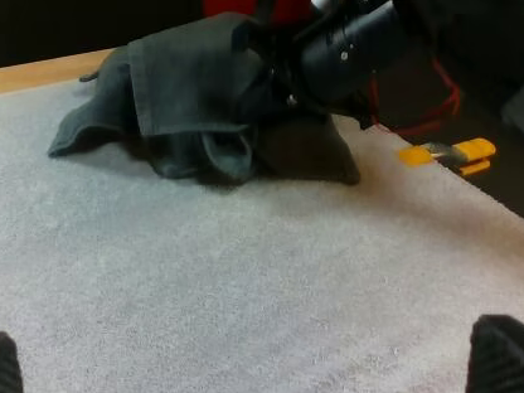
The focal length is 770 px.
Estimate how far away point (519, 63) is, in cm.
149.7
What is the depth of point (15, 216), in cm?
65.0
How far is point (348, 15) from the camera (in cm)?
58.5
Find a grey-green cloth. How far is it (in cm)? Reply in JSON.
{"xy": [182, 92], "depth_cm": 69.6}
